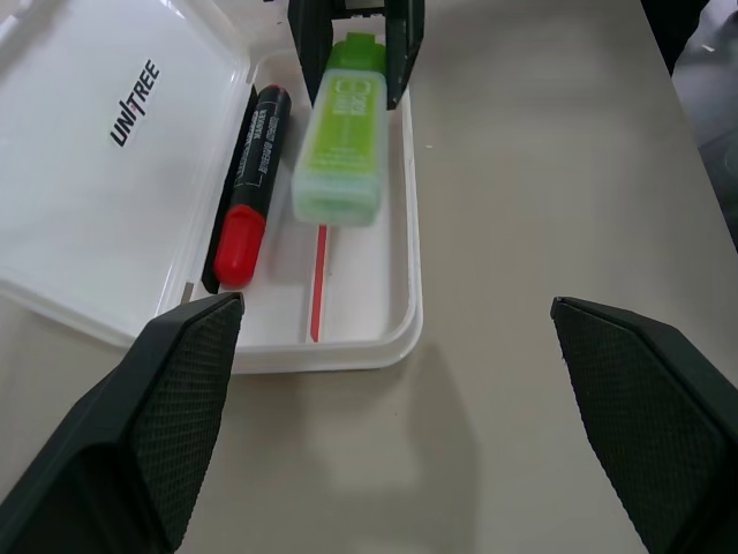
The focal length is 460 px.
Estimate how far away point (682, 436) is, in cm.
6.2
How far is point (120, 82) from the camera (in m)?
0.168
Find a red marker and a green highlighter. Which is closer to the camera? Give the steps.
Red marker: pixel (245, 224), depth: about 18.5 cm
Green highlighter: pixel (339, 179), depth: about 12.8 cm
Comparison: 12.8 < 18.5
Answer: green highlighter
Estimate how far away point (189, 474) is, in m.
0.071
